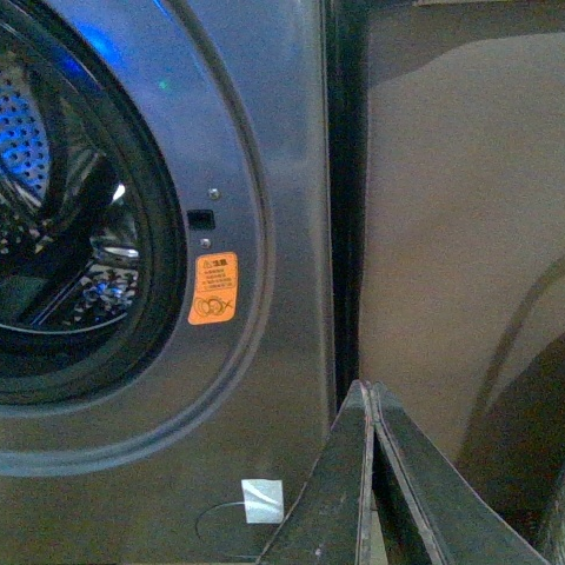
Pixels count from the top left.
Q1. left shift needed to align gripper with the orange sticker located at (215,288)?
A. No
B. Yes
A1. B.

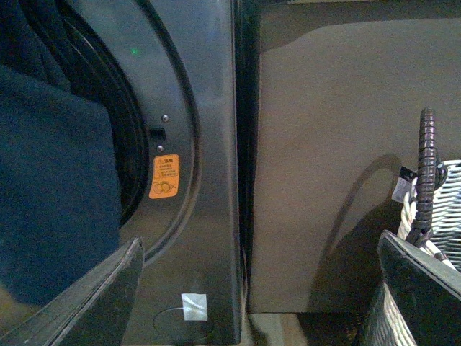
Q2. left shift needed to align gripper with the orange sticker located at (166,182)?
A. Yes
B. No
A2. A.

